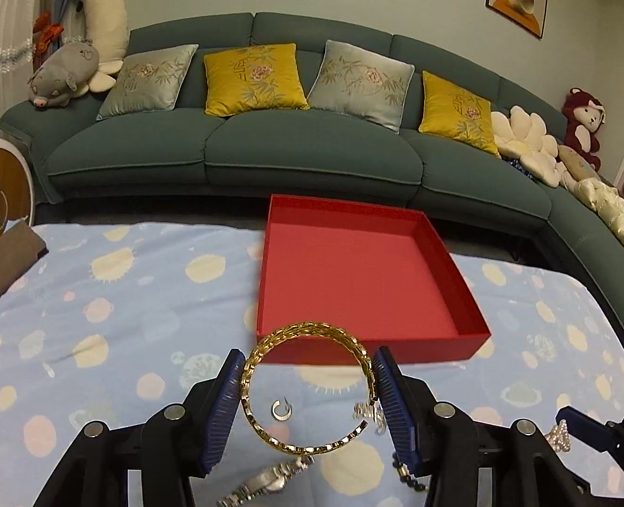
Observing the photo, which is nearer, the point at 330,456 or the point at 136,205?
the point at 330,456

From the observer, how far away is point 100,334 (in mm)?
246

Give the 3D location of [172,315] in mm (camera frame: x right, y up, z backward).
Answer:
(-151, -64, -285)

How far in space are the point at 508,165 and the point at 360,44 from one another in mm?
925

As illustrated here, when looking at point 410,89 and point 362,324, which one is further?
point 410,89

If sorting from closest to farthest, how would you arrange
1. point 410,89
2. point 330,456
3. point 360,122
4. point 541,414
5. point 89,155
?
point 330,456, point 541,414, point 89,155, point 360,122, point 410,89

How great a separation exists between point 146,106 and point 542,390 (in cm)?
148.1

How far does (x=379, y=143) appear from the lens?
93.1 centimetres

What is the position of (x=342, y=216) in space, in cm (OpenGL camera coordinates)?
(4.7, 5.6, -43.8)

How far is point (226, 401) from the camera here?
0.09 meters

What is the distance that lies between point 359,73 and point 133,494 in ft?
4.58

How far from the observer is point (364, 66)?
107.3 cm

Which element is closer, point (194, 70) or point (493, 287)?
point (493, 287)

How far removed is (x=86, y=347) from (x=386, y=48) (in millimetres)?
1653

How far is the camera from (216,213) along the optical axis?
114.7cm

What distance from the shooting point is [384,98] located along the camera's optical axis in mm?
1094

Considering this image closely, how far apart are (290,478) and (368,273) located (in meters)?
0.27

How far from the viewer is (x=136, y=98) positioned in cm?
96.4

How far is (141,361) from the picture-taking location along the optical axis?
23.5cm

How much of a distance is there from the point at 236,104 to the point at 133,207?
0.64m

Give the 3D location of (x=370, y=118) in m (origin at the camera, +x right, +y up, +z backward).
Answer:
(0.247, 0.582, -1.131)

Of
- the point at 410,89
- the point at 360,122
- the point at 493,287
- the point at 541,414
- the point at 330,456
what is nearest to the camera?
the point at 330,456

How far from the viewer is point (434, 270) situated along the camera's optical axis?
1.282 ft
